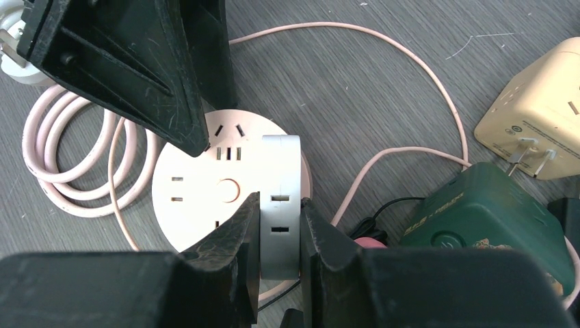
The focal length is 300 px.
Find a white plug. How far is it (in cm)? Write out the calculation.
Position in the image: (204, 184)
Endpoints: (155, 214), (273, 123)
Size in the image = sqrt((273 - 155)**2 + (214 - 123)**2) = 149 px
Actual size ~ 9.4 cm
Distance = focal length * actual size / size in the image = 300 * 9.4 / 149 = 18.9 cm
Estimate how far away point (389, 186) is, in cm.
20.9
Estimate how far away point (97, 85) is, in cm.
13.9
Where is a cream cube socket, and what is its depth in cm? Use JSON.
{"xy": [532, 113], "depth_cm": 15.9}
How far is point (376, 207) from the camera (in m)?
0.207
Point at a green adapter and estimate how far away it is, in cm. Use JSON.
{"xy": [480, 213], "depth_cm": 13.1}
